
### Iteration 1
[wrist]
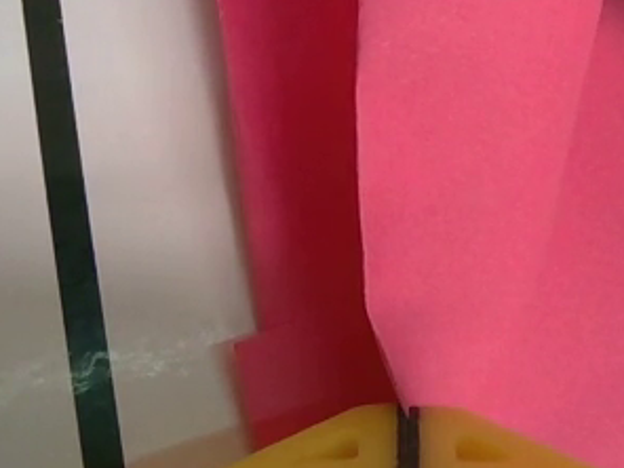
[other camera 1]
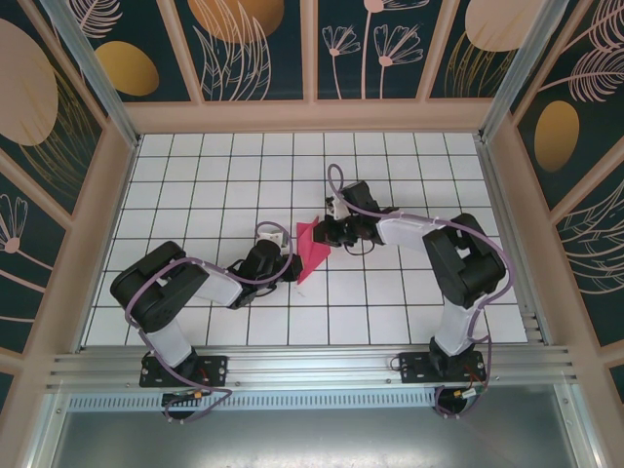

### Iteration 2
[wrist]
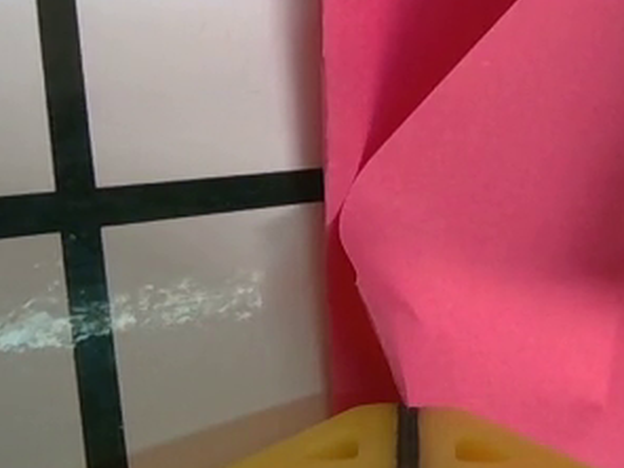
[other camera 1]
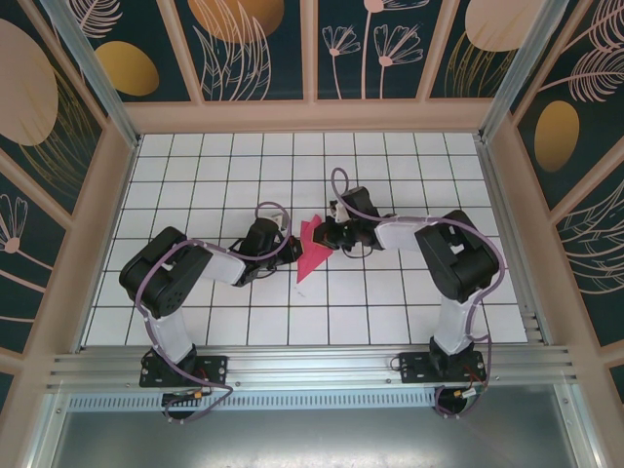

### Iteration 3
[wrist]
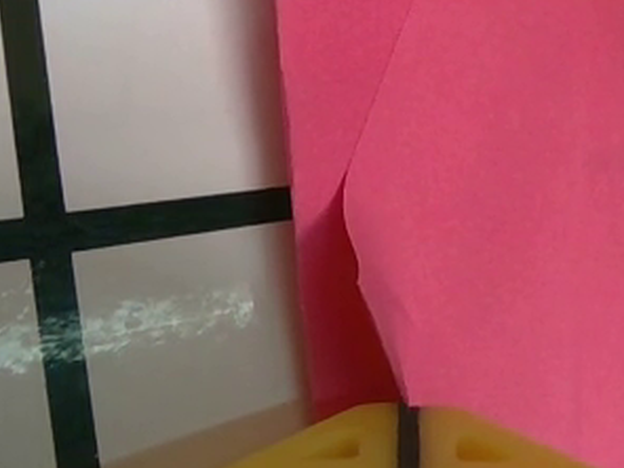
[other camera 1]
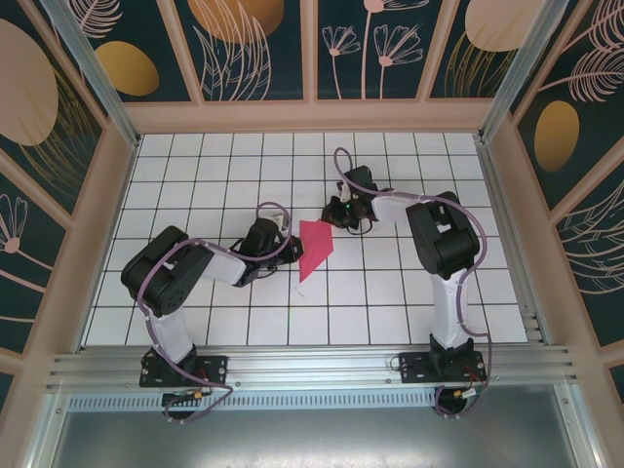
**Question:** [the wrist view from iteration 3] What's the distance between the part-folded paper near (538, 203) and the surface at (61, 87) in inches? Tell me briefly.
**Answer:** Roughly 2.7 inches.

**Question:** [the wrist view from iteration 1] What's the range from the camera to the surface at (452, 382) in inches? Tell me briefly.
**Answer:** It's 4.1 inches away.

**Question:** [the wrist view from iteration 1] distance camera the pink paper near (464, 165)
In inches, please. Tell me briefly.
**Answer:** It's 4.1 inches away.

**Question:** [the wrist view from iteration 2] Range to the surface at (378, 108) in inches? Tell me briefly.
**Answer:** It's about 4.0 inches away.

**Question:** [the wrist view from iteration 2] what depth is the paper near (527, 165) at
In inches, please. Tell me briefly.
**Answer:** Roughly 4.3 inches from the viewpoint.

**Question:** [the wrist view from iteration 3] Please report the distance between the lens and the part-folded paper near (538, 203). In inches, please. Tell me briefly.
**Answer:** 4.8 inches, roughly.

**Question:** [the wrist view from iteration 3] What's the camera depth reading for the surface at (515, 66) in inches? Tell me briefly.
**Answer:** Around 4.8 inches.

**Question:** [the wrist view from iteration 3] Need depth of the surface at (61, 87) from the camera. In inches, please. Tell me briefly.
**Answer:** Looks like 3.4 inches.

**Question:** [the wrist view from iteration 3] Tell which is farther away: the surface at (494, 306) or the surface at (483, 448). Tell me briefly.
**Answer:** The surface at (494, 306) is the farther one.

